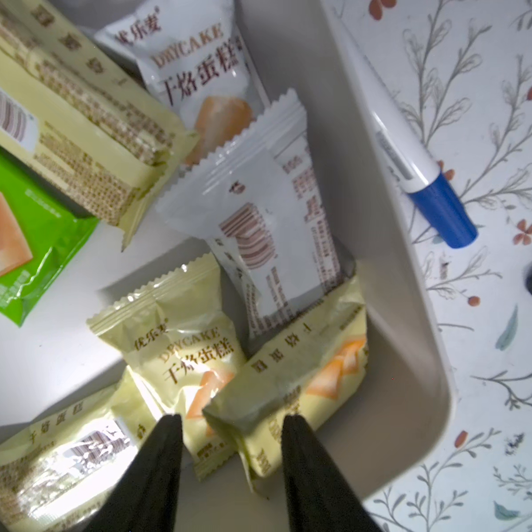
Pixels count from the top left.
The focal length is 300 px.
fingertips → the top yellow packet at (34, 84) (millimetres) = 109
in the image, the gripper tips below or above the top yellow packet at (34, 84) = below
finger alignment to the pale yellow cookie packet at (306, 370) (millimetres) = right 25, up 7
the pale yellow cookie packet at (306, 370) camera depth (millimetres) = 107
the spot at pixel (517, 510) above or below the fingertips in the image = below
